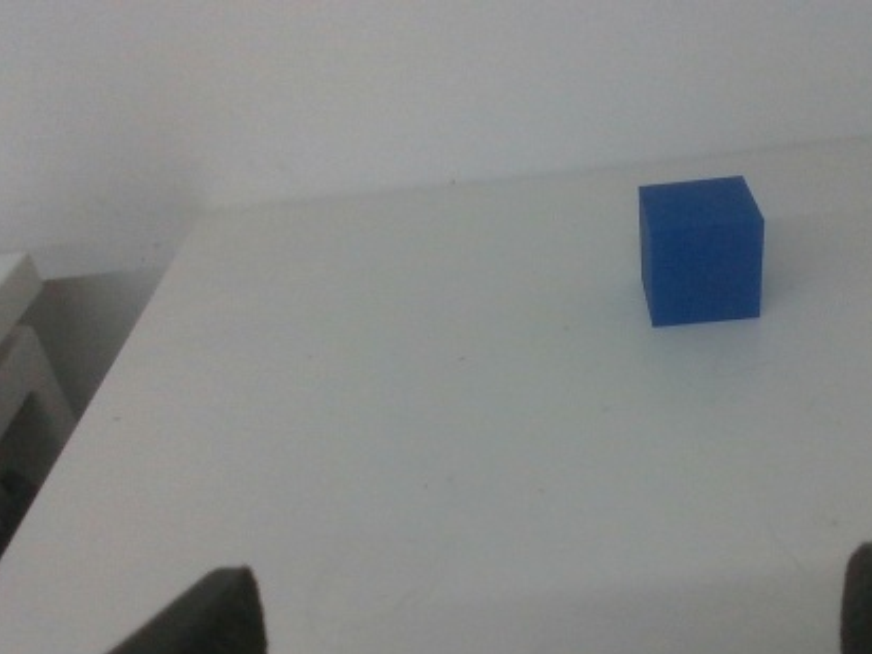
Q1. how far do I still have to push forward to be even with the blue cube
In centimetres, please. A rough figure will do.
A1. ~32 cm.

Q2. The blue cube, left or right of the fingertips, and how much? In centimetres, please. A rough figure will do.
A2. Right: 7 cm.

